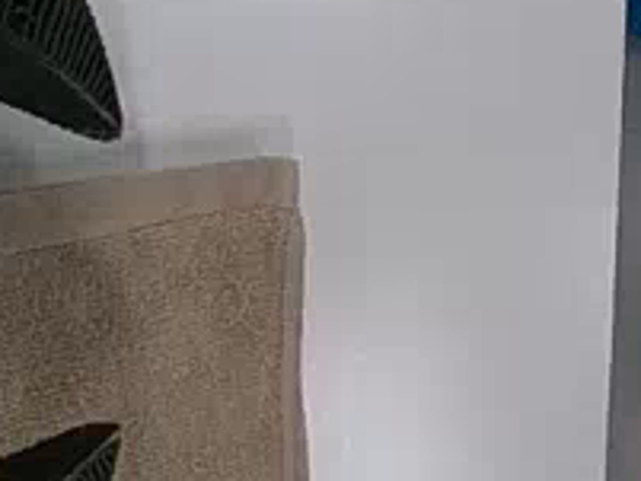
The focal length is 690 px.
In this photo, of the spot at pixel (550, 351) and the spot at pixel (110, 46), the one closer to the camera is the spot at pixel (110, 46).
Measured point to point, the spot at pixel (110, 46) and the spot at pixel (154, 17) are 1.7 cm apart.
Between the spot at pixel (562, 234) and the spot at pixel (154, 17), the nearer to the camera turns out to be the spot at pixel (154, 17).
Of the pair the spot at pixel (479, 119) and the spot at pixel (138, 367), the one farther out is the spot at pixel (479, 119).
